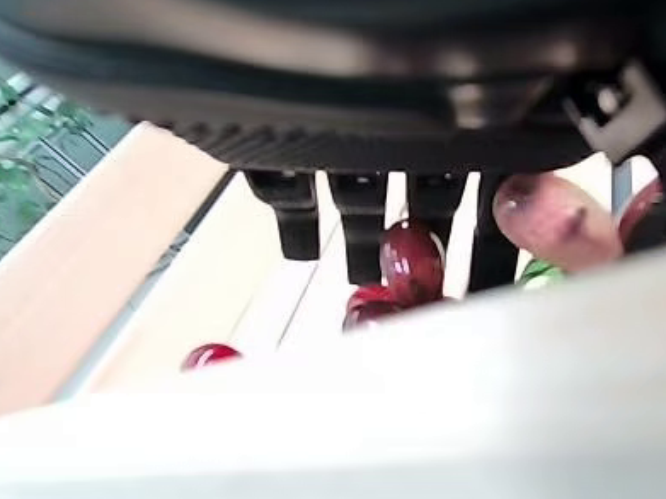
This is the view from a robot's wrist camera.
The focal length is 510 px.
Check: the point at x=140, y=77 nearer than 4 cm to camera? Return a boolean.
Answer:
False
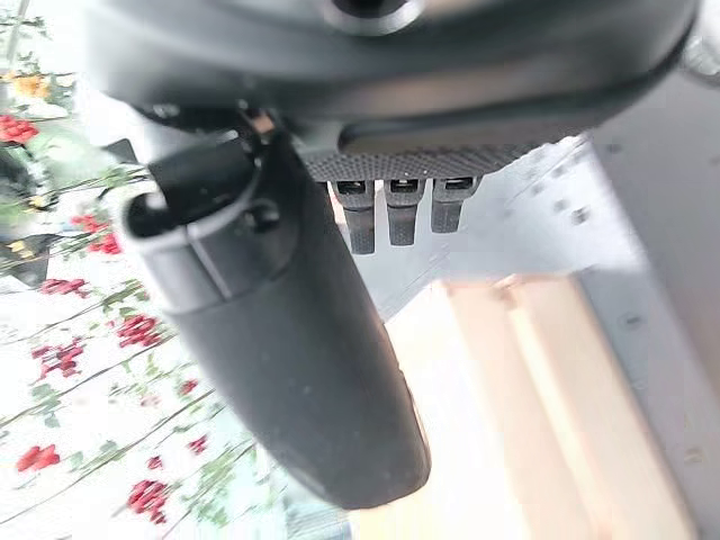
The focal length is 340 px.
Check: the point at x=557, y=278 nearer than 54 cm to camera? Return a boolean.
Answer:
True
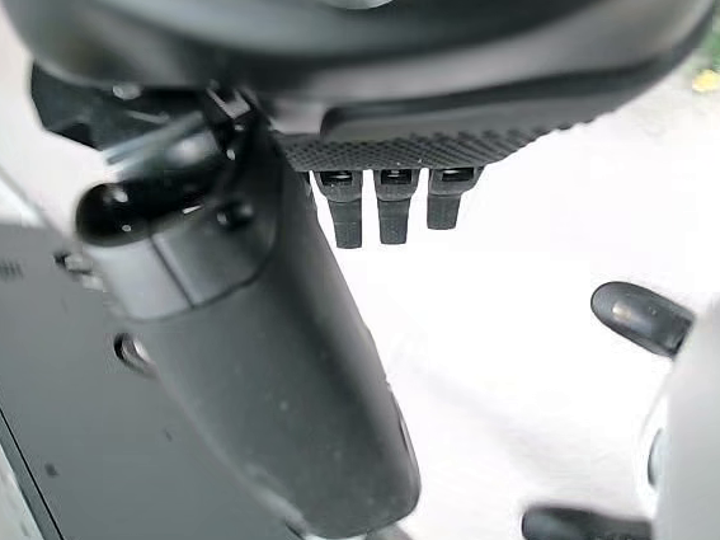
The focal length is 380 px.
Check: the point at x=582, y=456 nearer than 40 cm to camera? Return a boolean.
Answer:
False
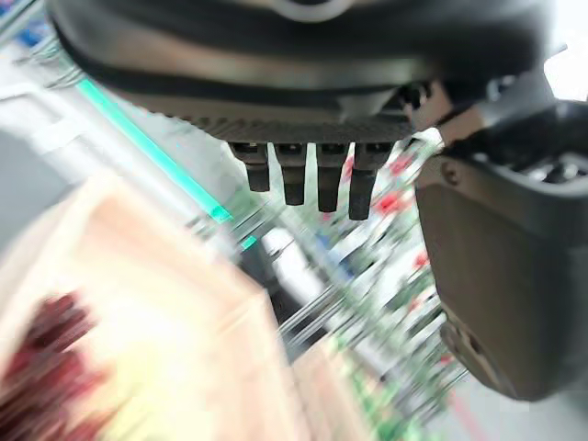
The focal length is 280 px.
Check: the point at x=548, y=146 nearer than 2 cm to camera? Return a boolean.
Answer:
False
